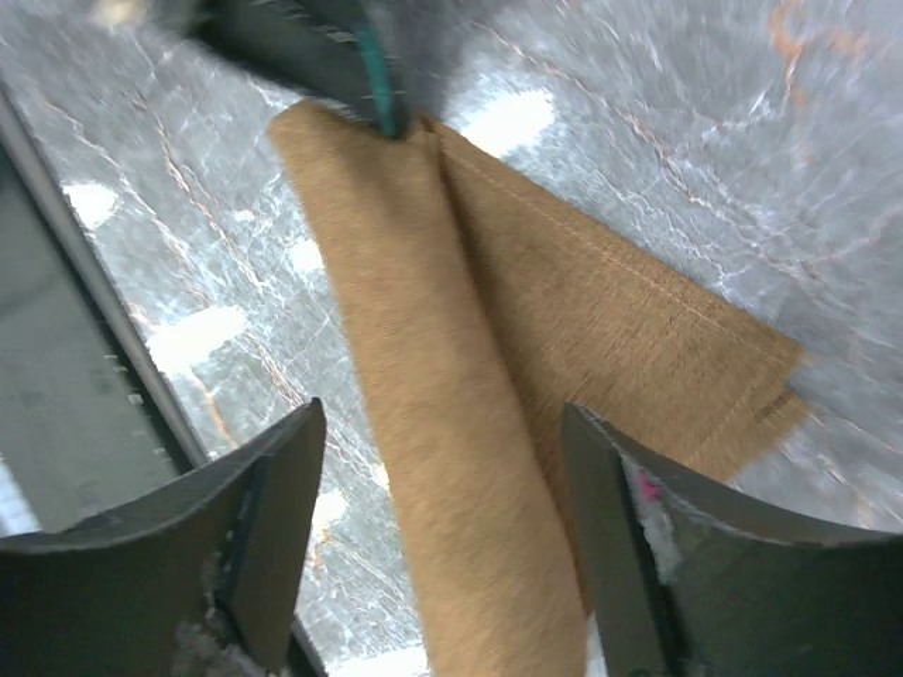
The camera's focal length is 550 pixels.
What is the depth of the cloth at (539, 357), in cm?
20.6
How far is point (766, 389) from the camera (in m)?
0.21
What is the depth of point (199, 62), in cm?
24.1
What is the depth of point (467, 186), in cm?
22.1
